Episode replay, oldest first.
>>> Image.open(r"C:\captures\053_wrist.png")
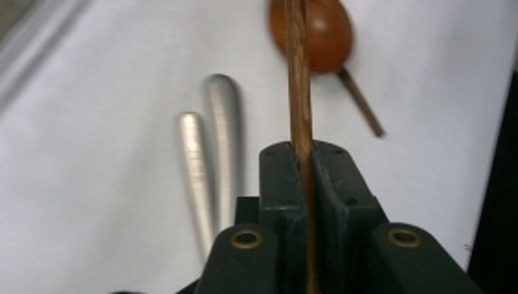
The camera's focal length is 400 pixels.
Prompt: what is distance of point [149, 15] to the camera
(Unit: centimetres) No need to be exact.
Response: 23cm

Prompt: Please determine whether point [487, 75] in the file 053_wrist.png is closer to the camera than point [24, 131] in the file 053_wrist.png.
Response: Nope

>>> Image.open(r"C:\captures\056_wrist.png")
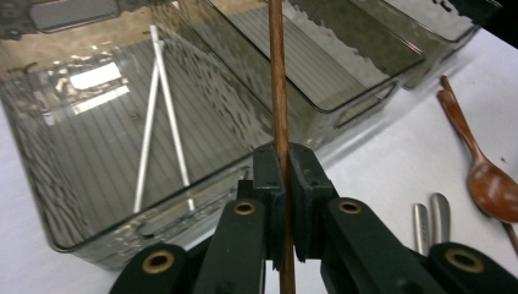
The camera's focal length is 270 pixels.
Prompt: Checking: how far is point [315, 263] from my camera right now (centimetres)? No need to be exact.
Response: 22cm

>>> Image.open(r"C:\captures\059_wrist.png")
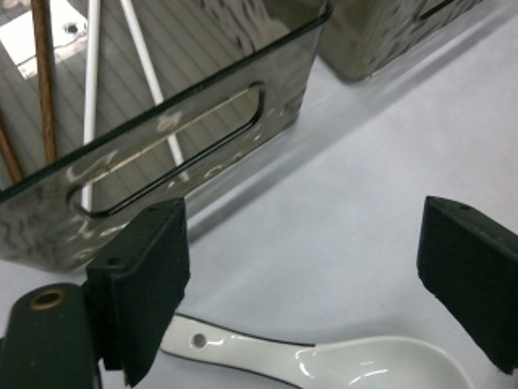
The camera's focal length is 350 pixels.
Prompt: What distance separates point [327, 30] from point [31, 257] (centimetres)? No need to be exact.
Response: 18cm

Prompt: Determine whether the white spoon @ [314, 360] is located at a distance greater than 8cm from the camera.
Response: Yep

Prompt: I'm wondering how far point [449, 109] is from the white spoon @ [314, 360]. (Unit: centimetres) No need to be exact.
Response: 16cm

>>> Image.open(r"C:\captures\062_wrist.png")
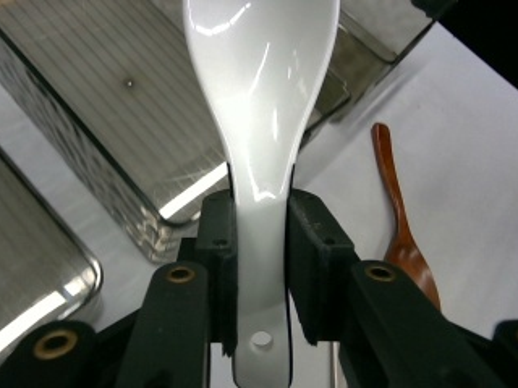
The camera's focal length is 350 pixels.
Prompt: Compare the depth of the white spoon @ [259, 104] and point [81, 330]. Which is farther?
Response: The white spoon @ [259, 104]

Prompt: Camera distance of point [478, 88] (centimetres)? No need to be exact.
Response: 43cm

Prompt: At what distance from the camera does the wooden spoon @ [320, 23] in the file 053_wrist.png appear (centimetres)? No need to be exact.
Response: 21cm

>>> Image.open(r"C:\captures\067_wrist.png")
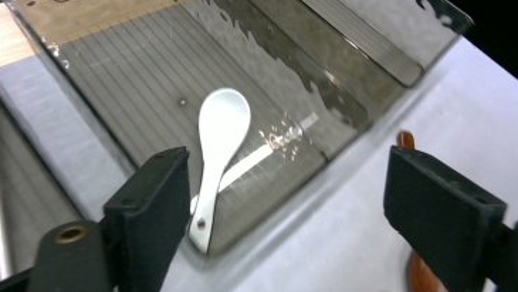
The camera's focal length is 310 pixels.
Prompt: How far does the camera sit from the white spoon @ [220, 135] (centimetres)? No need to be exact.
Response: 26cm

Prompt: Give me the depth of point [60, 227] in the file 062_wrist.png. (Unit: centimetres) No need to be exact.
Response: 20cm

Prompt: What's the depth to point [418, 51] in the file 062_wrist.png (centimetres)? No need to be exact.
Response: 42cm

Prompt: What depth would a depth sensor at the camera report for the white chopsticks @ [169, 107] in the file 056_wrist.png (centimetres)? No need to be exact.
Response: 27cm

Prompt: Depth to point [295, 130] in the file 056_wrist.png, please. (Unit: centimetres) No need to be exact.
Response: 25cm

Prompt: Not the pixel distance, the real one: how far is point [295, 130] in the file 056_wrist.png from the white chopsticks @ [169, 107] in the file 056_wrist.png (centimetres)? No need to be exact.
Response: 13cm

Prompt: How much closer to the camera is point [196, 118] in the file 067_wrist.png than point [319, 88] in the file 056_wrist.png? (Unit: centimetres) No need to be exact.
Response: 5cm

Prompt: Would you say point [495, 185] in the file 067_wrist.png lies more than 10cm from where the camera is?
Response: Yep

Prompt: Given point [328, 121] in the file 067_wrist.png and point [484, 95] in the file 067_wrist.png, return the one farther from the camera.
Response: Point [484, 95] in the file 067_wrist.png

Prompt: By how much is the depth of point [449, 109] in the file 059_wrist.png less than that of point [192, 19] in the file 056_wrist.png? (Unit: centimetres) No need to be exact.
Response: 11cm

